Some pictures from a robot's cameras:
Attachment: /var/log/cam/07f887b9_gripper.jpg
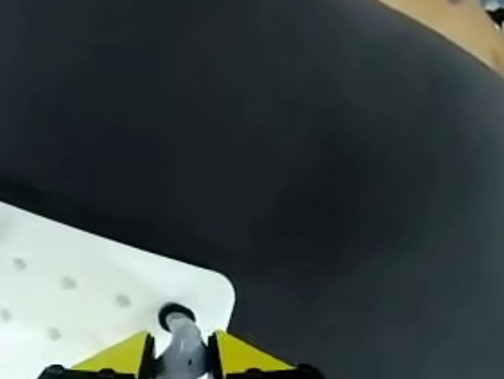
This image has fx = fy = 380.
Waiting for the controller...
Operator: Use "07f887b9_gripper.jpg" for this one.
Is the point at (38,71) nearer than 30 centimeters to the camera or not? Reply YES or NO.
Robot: YES
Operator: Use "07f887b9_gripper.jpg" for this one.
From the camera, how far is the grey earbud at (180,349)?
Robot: roughly 9.9 centimeters
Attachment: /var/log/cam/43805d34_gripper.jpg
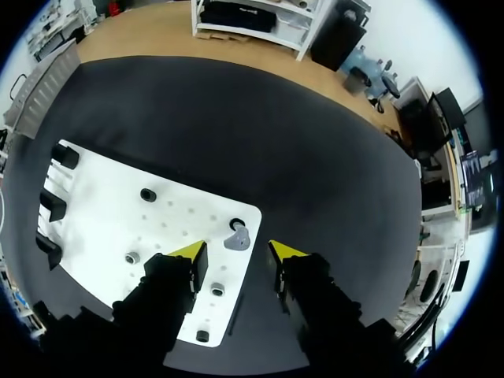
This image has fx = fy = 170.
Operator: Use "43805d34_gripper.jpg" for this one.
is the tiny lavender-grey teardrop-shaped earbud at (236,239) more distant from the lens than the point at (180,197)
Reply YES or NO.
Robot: NO
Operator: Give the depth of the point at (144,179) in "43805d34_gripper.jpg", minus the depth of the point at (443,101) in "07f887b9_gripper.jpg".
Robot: -6.8 centimeters
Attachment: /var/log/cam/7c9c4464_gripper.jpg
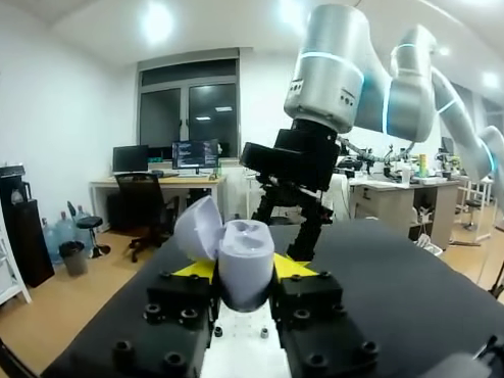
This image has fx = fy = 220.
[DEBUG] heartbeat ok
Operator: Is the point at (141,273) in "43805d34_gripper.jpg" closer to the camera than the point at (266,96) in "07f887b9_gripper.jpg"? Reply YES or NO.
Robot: YES
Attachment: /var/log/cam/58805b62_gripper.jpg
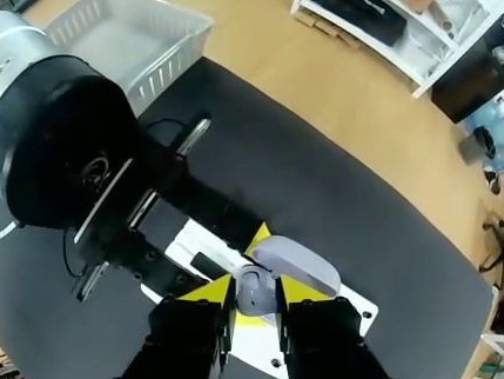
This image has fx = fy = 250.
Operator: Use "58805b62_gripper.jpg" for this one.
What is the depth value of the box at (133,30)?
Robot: roughly 40.4 centimeters
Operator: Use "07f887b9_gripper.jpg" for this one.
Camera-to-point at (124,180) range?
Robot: roughly 14.2 centimeters
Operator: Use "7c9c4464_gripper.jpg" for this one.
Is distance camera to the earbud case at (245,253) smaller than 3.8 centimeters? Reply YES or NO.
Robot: NO
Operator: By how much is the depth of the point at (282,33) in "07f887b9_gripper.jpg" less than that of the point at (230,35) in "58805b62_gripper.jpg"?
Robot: 121.8 centimeters
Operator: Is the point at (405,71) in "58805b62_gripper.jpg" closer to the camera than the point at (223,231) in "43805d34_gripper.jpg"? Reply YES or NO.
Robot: NO
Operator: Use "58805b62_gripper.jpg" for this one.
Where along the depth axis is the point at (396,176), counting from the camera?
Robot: roughly 126.8 centimeters
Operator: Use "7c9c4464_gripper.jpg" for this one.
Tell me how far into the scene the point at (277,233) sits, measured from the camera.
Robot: roughly 62.9 centimeters
